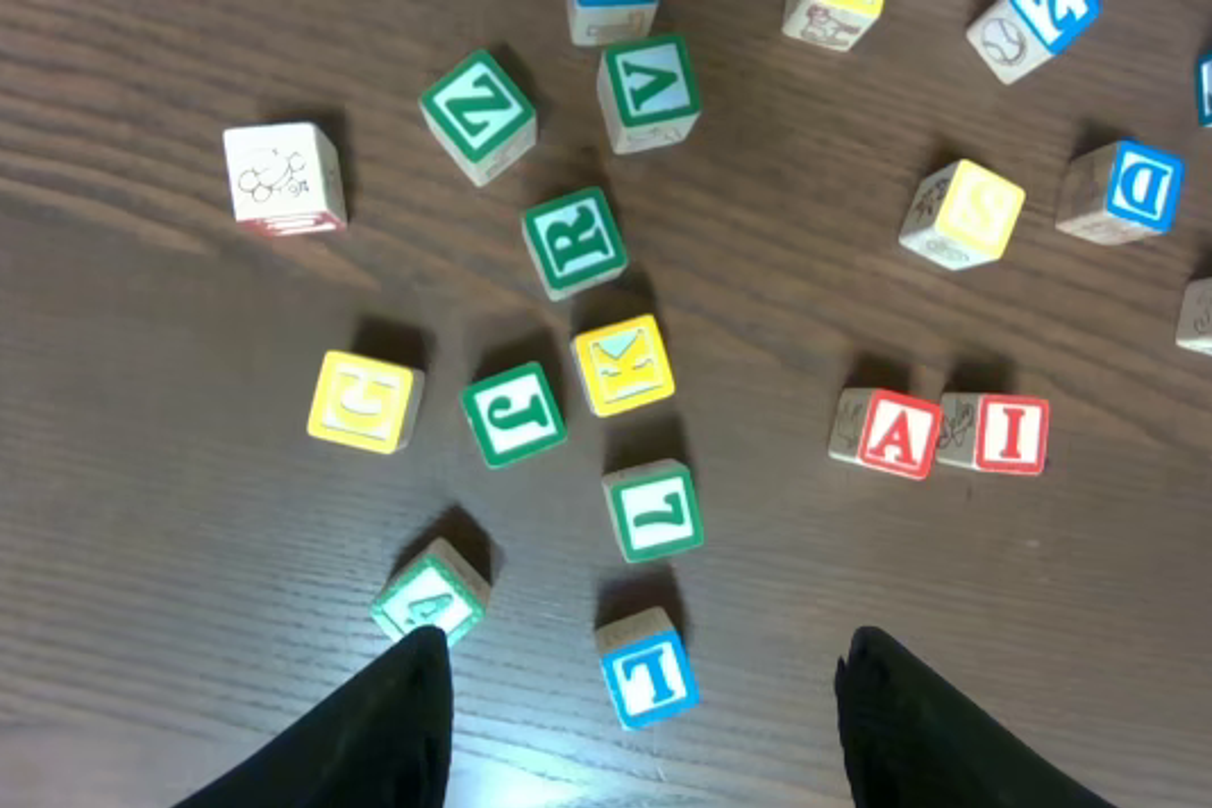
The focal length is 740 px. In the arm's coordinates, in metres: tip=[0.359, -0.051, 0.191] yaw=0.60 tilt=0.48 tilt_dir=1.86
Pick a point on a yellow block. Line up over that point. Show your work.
Yellow block: pixel (623, 362)
Spot straight below the gripper: (556, 494)
Offset right in the image ≈ 0.021 m
Offset up in the image ≈ 0.050 m
Image right, in the arm's axes = (cos(yaw), sin(yaw)) = (cos(0.60), sin(0.60)) = (0.825, 0.565)
Image up, in the arm's axes = (-sin(yaw), cos(yaw)) = (-0.565, 0.825)
Move = offset right × image right + offset up × image up = 0.021 × (0.825, 0.565) + 0.050 × (-0.565, 0.825) = (-0.011, 0.053) m
New position = tip + move = (0.359, -0.051) + (-0.011, 0.053) = (0.348, 0.002) m
Length of the move = √((-0.011)² + 0.053²) = 0.054 m
Already lined up (within 0.02 m)? 0.054 ≥ 0.02, so no
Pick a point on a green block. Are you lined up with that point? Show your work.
Green block: pixel (511, 409)
Spot straight below the gripper: (556, 494)
Offset right in the image ≈ -0.018 m
Offset up in the image ≈ 0.033 m
Image right, in the arm's axes = (cos(yaw), sin(yaw)) = (cos(0.60), sin(0.60)) = (0.825, 0.565)
Image up, in the arm's axes = (-sin(yaw), cos(yaw)) = (-0.565, 0.825)
Move = offset right × image right + offset up × image up = -0.018 × (0.825, 0.565) + 0.033 × (-0.565, 0.825) = (-0.033, 0.017) m
New position = tip + move = (0.359, -0.051) + (-0.033, 0.017) = (0.326, -0.034) m
Length of the move = √((-0.033)² + 0.017²) = 0.037 m
Lined up (within 0.02 m)? 0.037 ≥ 0.02, so no
